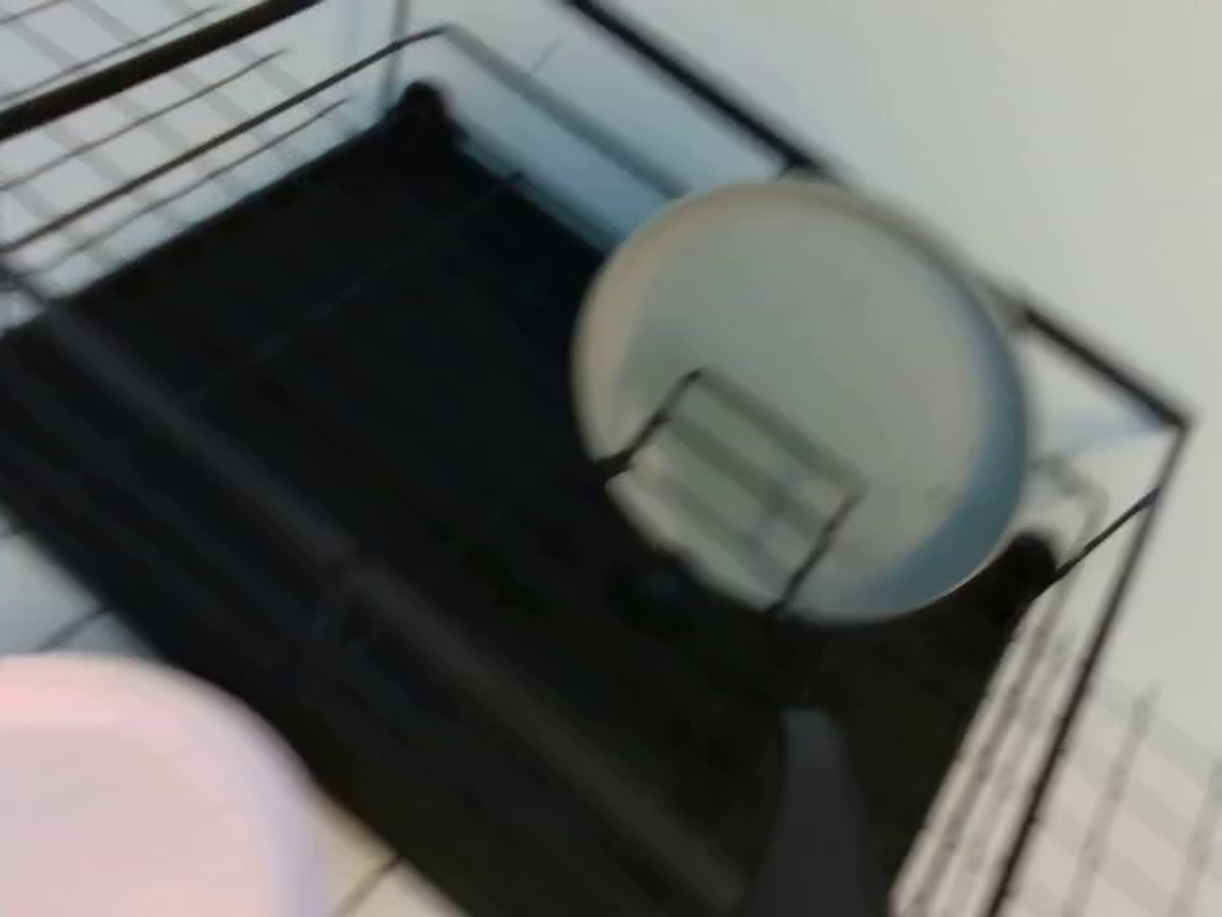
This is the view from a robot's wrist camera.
Operator: Ignore everything else; how wide is the plate?
Robot: The plate: about 20.0 cm.
Operator: Camera distance of the plate?
Robot: Its depth is about 51.2 cm.
Operator: Camera distance of the rack?
Robot: Maybe 50.0 cm.
